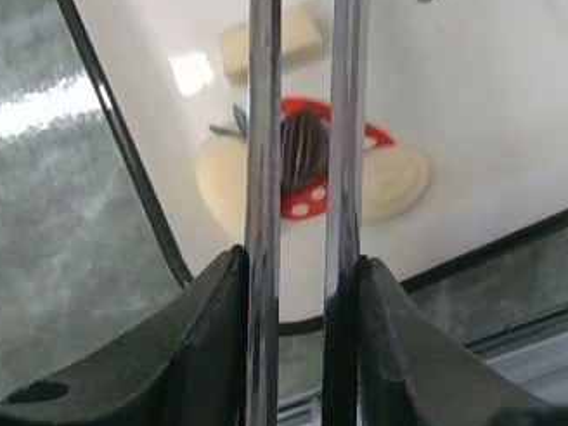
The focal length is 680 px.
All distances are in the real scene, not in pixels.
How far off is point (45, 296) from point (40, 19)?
0.341 ft

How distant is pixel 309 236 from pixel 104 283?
80mm

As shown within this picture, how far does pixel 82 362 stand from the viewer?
9.0 centimetres

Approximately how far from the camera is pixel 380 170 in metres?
0.250

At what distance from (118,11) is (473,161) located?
0.145 meters

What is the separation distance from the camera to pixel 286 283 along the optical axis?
0.842 feet

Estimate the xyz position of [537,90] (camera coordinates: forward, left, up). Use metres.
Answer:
(0.255, -0.098, 0.047)

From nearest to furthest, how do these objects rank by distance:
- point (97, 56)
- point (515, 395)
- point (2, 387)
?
point (515, 395) < point (97, 56) < point (2, 387)

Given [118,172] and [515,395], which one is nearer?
[515,395]

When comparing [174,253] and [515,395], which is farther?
[174,253]

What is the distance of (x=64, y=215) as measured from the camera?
261 mm

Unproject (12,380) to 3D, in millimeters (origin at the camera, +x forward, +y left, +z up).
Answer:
(266, 102, -63)

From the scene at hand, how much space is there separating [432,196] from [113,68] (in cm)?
12.7

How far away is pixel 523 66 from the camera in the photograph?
255 millimetres

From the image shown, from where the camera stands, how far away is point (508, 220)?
0.253 meters

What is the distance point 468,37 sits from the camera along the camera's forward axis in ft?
0.834

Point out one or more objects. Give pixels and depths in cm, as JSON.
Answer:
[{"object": "white square", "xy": [296, 37], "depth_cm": 23.7}]

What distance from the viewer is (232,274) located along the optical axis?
0.418ft
